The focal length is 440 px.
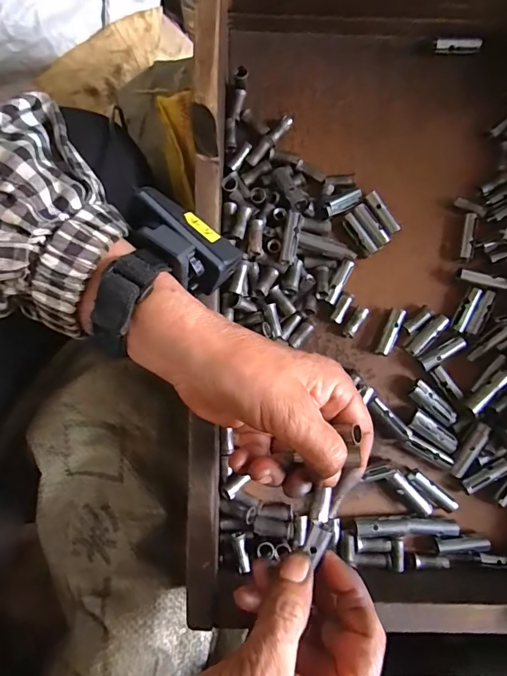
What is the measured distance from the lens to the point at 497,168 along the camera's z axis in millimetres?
351

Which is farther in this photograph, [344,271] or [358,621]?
[344,271]

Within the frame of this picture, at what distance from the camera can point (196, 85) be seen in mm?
270

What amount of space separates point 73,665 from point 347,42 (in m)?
0.52

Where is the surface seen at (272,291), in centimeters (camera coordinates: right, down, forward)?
(1.4, -3.4, 32.3)

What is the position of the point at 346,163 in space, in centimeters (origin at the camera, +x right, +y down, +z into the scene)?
(7.4, -13.9, 35.2)

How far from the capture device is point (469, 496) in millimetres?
329

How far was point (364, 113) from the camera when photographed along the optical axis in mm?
366

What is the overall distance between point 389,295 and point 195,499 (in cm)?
20.8

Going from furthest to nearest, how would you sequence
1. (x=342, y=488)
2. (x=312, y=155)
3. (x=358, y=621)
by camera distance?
(x=312, y=155)
(x=342, y=488)
(x=358, y=621)

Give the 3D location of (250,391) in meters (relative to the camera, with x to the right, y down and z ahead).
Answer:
(-0.002, 0.027, 0.219)

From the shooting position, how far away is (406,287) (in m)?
0.35

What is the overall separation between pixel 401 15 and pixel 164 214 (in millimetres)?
271

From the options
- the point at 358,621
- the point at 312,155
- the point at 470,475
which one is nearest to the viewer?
the point at 358,621

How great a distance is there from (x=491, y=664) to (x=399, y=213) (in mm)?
324

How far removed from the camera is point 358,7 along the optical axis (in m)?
0.35

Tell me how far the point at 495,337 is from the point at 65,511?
1.128ft

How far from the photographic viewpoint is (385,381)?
338 millimetres

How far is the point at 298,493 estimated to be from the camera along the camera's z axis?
0.794ft

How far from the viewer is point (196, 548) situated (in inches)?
10.62

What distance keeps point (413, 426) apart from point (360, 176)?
19.6cm

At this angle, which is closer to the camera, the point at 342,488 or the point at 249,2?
the point at 342,488

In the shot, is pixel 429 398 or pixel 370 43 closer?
pixel 429 398
